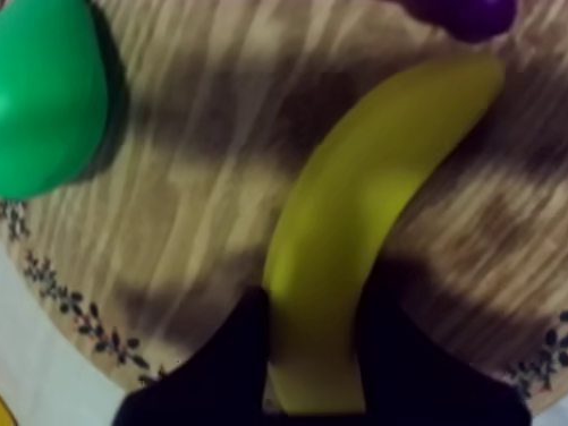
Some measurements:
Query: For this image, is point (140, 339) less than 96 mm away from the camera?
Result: no
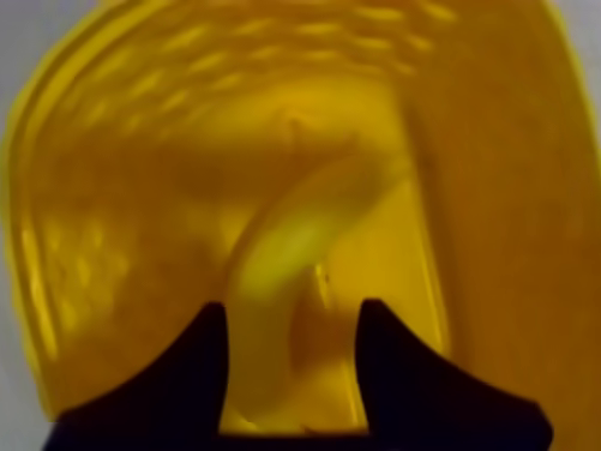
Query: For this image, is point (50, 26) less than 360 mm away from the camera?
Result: yes
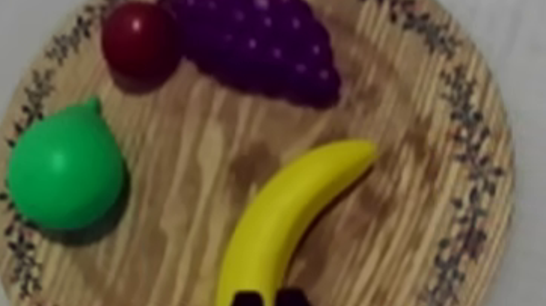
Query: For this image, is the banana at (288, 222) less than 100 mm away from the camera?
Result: no
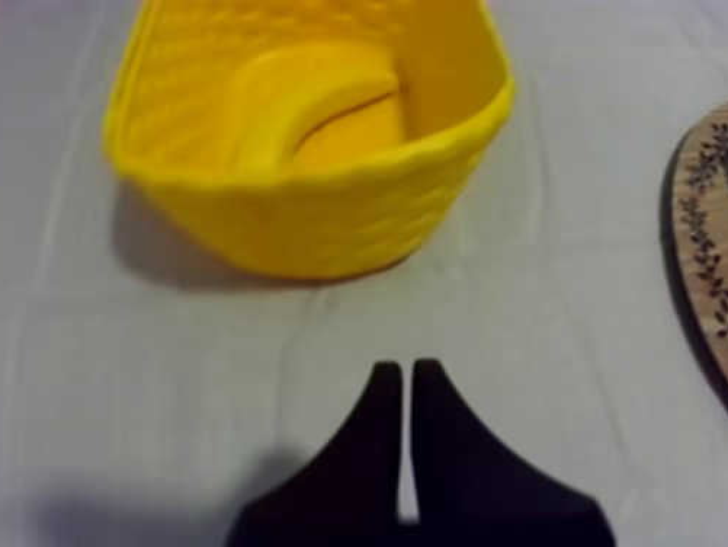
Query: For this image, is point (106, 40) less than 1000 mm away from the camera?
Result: yes
